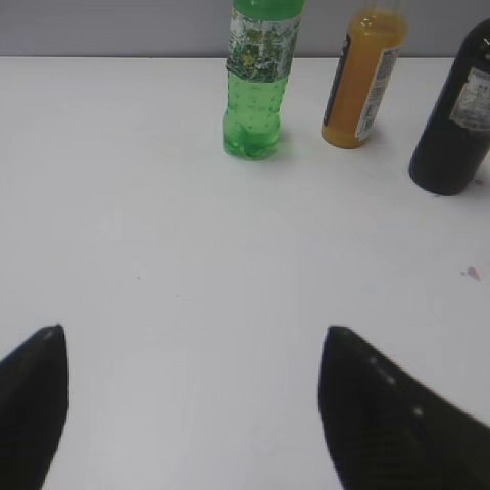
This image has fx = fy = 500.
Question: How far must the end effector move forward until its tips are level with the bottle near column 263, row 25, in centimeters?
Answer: 36.4 cm

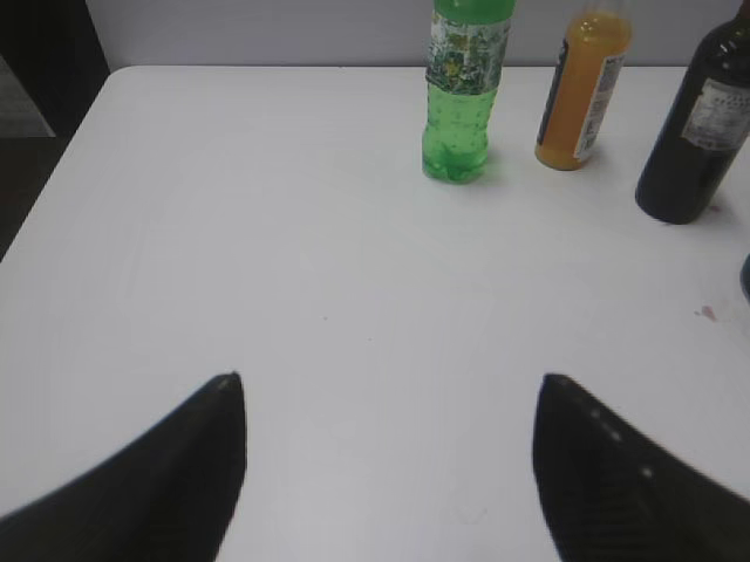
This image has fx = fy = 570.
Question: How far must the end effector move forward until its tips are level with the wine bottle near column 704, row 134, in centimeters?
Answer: 33.5 cm

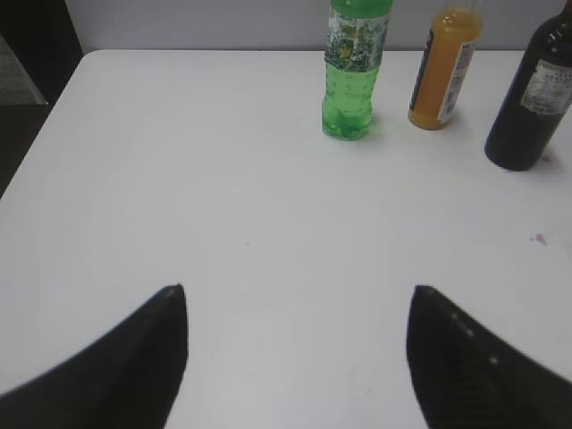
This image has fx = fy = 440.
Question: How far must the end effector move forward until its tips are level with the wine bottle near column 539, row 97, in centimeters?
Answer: 33.2 cm

